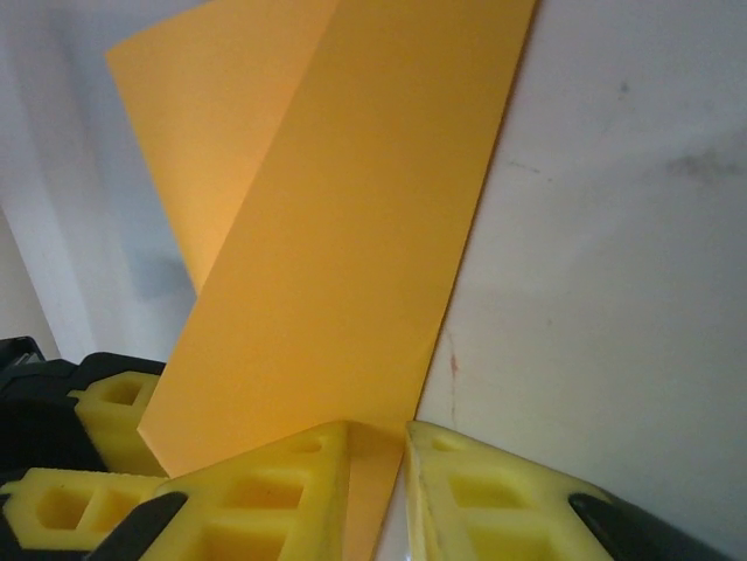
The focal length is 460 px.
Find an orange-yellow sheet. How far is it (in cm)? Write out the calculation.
Position in the image: (312, 327)
Edge pixels: (236, 219), (452, 283)
Apparent size = √((452 − 236)² + (283 − 219)²) = 225 px
True size ≈ 3.9 cm
Depth = focal length × true size ÷ apparent size = 460 × 3.9 ÷ 225 = 8.0 cm
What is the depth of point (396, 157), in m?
0.067
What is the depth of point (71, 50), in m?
0.174
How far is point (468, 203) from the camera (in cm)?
6.5
